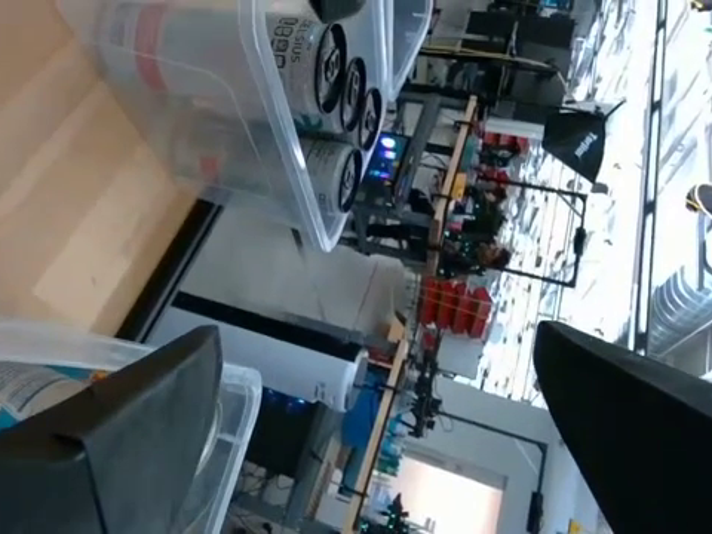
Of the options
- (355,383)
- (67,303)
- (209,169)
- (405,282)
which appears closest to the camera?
(67,303)

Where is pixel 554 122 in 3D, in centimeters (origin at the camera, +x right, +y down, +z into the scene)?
(123.4, -90.6, 310.0)

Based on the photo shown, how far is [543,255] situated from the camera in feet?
13.85

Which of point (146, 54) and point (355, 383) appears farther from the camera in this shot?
point (355, 383)

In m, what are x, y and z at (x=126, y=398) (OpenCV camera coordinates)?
(-0.034, 0.020, 0.070)

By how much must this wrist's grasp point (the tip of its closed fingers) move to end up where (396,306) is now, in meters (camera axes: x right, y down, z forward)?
(0.365, 0.345, 4.416)

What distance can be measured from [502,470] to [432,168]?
2827 millimetres

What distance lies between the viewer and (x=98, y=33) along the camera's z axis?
297 mm

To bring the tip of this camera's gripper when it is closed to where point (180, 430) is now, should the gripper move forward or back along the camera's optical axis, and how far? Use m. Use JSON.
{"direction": "back", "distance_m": 0.025}

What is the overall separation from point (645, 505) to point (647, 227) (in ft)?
16.07

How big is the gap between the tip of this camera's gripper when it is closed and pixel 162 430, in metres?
0.05

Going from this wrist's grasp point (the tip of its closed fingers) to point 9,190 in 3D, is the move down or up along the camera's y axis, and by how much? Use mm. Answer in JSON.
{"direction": "up", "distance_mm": 63}

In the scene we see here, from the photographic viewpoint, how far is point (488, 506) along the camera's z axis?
4.28 metres

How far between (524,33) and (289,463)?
12.565 feet

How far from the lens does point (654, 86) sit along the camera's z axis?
14.694ft

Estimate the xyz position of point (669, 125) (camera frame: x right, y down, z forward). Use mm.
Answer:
(2770, -1255, 4434)

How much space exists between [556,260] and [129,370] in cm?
443.3

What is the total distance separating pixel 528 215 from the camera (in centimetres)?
422.8

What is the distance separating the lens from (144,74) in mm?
300

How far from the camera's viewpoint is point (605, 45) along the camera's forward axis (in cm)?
480.0

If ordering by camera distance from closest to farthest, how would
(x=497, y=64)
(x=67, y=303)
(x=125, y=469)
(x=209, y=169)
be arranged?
(x=125, y=469) → (x=67, y=303) → (x=209, y=169) → (x=497, y=64)

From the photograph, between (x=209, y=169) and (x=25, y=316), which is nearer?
(x=25, y=316)

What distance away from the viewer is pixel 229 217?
493mm

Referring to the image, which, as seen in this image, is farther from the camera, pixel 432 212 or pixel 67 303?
pixel 432 212

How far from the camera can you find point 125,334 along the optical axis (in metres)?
0.39

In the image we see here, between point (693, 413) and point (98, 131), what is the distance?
36.2 cm

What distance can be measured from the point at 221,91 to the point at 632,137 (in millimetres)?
5223
